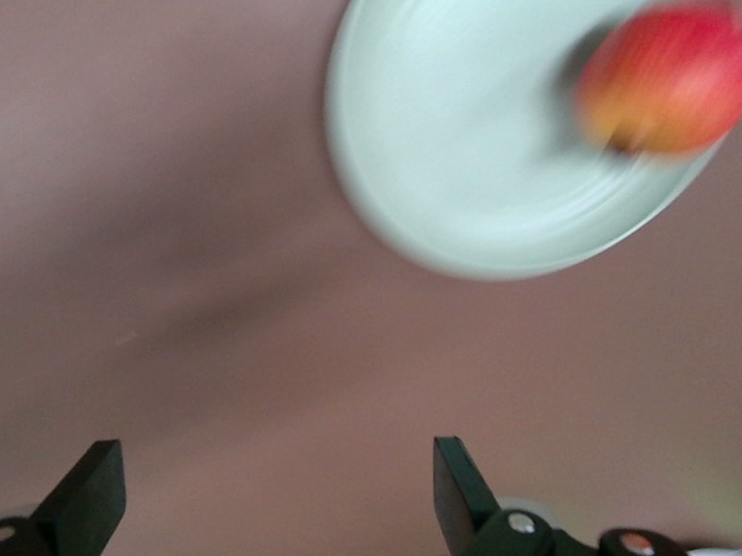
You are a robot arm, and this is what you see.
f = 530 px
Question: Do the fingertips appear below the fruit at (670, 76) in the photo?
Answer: Yes.

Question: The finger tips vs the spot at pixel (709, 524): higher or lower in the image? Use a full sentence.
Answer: In the image, the finger tips appear higher than the spot at pixel (709, 524).

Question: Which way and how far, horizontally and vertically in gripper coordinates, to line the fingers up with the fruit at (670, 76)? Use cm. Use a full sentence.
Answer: To center the fruit at (670, 76) on the tool axis, the gripper moves 18.5 centimeters right and 13.5 centimeters up.

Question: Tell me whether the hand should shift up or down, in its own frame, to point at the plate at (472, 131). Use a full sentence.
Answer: In the end effector's frame, the vertical direction toward the plate at (472, 131) is up.

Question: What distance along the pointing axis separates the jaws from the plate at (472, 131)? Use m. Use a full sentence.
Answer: The forward distance from the fingertips along the approach axis to the plate at (472, 131) is 0.163 meters.

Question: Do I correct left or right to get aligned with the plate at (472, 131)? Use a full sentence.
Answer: Horizontally, the plate at (472, 131) is offset from the gripper to the right.

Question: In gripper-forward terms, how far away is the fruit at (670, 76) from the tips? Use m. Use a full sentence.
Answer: Measured along the approach axis, the fingertips are short of the fruit at (670, 76) by 0.103 meters.

